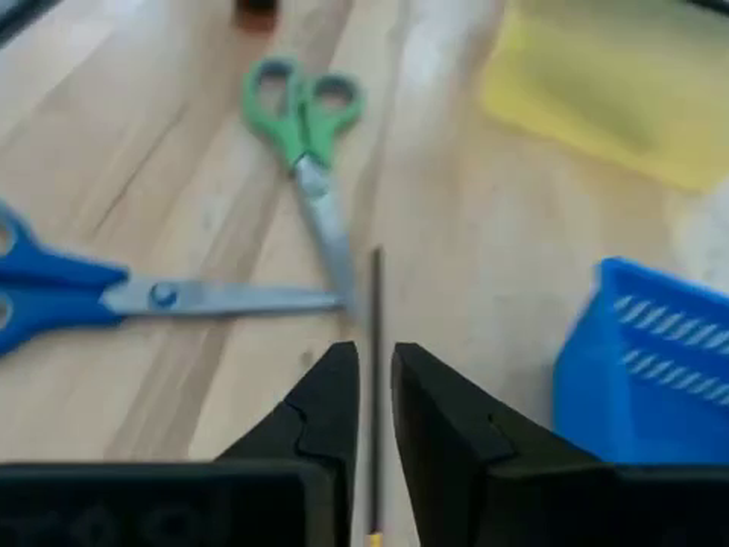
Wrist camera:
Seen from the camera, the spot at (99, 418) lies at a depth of 161 mm.
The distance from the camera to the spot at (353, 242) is 242 mm.
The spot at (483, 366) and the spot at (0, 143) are 249 mm apart.
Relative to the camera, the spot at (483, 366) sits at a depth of 218 mm.
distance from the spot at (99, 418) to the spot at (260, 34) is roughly 281 mm
